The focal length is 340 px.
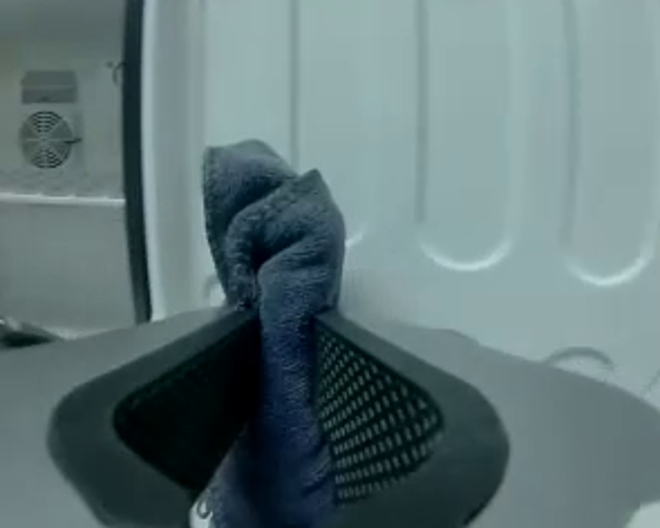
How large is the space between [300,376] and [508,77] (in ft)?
0.434

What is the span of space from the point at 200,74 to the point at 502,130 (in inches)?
6.08

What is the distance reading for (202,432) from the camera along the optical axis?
0.301 feet

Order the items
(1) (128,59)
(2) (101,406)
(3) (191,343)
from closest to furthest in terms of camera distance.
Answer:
(2) (101,406)
(3) (191,343)
(1) (128,59)

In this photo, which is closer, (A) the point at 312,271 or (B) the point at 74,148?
(A) the point at 312,271

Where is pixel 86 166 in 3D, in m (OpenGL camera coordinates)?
(-0.332, 0.112, -0.380)

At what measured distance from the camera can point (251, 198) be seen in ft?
0.342

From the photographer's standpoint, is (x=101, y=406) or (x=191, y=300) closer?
(x=101, y=406)

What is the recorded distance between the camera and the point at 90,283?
0.454m

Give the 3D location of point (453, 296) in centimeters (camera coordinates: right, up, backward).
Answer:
(5.3, -1.6, -15.2)

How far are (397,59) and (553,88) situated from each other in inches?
2.53

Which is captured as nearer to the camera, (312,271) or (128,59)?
(312,271)

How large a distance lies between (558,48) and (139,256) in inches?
9.83

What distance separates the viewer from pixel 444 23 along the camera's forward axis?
11.0 cm

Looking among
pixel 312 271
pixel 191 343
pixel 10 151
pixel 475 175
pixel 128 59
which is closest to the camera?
pixel 191 343

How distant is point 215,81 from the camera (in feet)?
0.508

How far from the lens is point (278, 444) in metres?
0.120

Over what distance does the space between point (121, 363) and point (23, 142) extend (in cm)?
48.8

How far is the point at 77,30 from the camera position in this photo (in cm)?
26.9

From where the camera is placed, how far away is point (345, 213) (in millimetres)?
156

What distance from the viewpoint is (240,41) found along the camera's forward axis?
141mm

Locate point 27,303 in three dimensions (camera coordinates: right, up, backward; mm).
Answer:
(-452, -96, -426)

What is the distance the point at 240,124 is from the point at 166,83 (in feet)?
0.166
